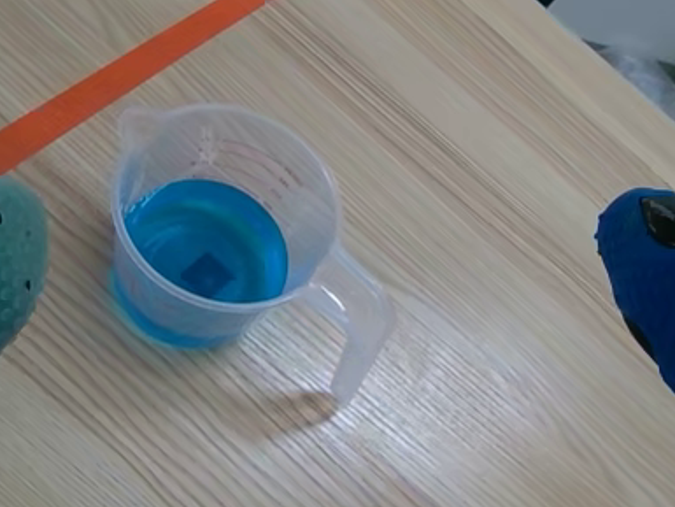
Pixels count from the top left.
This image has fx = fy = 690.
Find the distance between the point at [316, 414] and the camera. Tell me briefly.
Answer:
The point at [316, 414] has a depth from the camera of 0.35 m.
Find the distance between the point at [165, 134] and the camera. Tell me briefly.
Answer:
The point at [165, 134] has a depth from the camera of 0.29 m.
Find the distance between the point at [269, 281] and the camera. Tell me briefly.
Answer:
The point at [269, 281] has a depth from the camera of 0.34 m.
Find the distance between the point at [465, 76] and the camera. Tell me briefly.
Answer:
The point at [465, 76] has a depth from the camera of 0.49 m.
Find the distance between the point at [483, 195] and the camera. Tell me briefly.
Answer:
The point at [483, 195] has a depth from the camera of 0.45 m.
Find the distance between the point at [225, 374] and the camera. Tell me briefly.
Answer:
The point at [225, 374] has a depth from the camera of 0.34 m.
